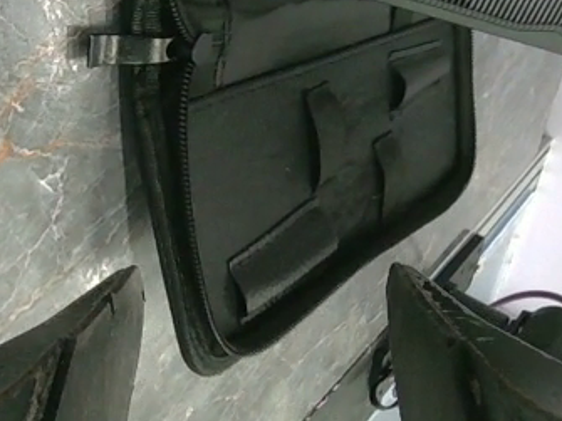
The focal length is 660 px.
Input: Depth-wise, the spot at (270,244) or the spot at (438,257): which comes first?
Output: spot at (270,244)
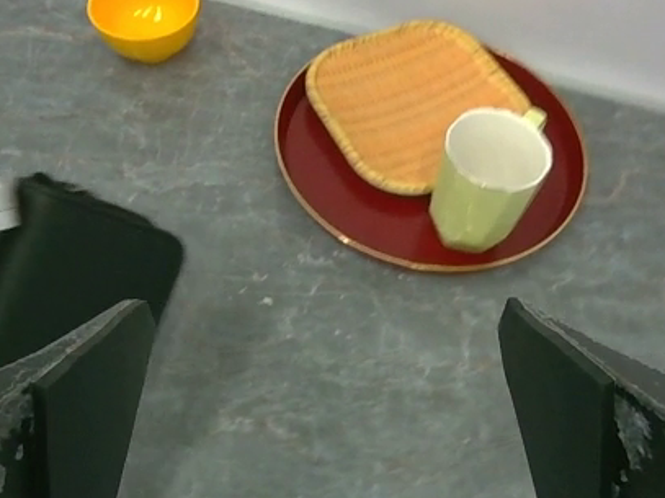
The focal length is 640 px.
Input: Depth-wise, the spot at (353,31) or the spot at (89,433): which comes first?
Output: spot at (89,433)
